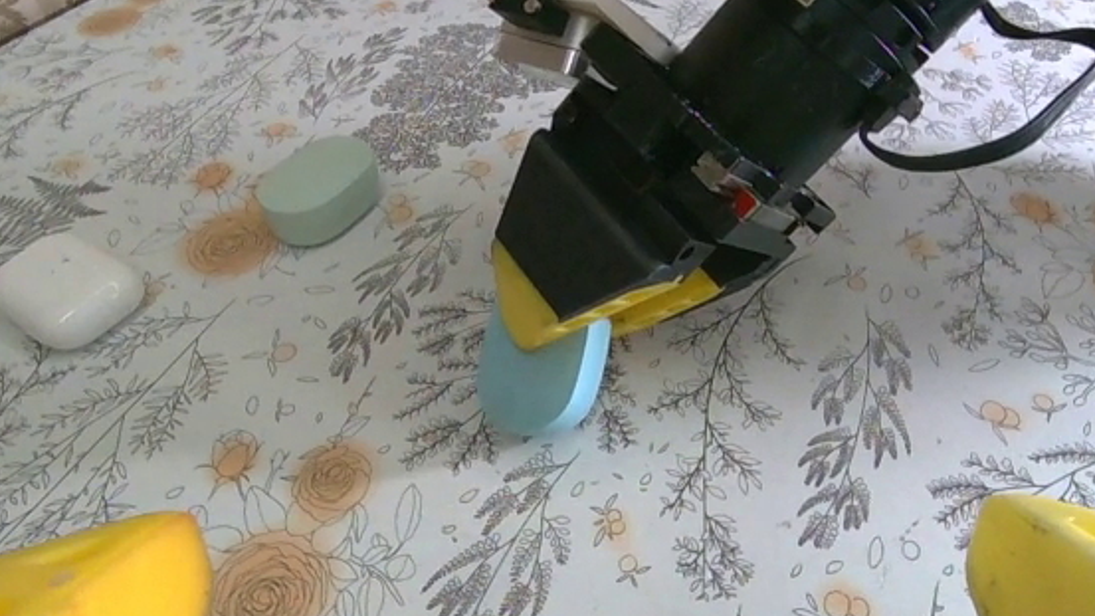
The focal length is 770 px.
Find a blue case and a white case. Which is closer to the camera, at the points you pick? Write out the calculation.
Blue case: pixel (543, 373), depth ≈ 26.3 cm
White case: pixel (66, 288), depth ≈ 30.8 cm
Comparison: 26.3 < 30.8
Closer: blue case
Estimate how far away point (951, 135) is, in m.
0.40
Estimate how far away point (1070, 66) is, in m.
0.45
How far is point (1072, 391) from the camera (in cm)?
28.5
